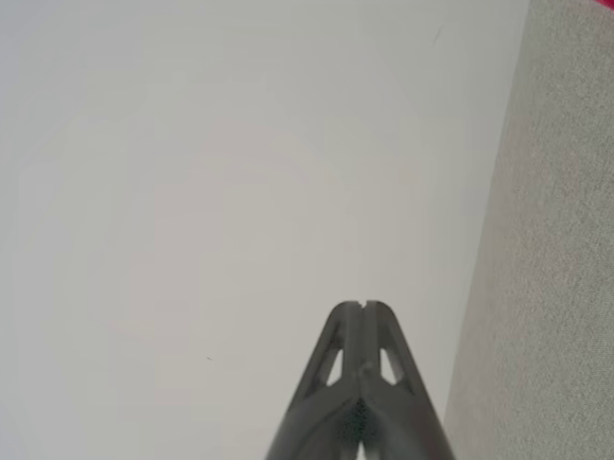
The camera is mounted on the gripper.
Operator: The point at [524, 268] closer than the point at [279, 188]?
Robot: yes
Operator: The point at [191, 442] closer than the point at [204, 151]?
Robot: no
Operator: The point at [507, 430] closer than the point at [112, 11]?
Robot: yes
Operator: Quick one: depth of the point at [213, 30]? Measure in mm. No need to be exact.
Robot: 548 millimetres
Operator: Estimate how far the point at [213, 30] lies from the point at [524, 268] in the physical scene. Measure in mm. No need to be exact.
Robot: 404 millimetres
